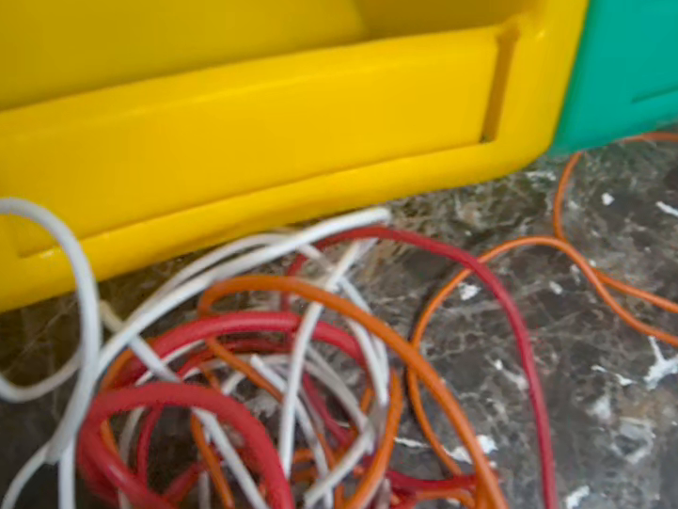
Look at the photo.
Prompt: Let me know the depth of the spot at [615, 405]. Answer in m. A rough figure will do.
Response: Close to 0.16 metres.

Prompt: Along the viewing direction, how far away is the spot at [630, 255] in m? A rough figure will do.
Response: The spot at [630, 255] sits about 0.18 metres away.

Prompt: depth of the spot at [472, 371]
Answer in m. A rough figure will do.
Response: About 0.15 metres.

Prompt: how far away is the spot at [357, 246] from the camera in this shot
Answer in m. A rough figure will do.
Response: 0.14 metres from the camera.

Prompt: Range to the spot at [44, 135] in m? A rough figure will do.
Response: The spot at [44, 135] sits about 0.08 metres away.

